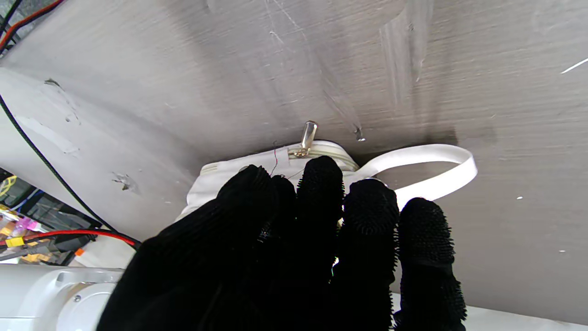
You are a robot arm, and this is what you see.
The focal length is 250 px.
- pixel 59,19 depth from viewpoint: 0.229 m
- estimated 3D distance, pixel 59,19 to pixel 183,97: 0.126 m
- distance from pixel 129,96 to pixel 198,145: 0.094 m
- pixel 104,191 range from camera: 0.636 m
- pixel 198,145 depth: 0.333 m
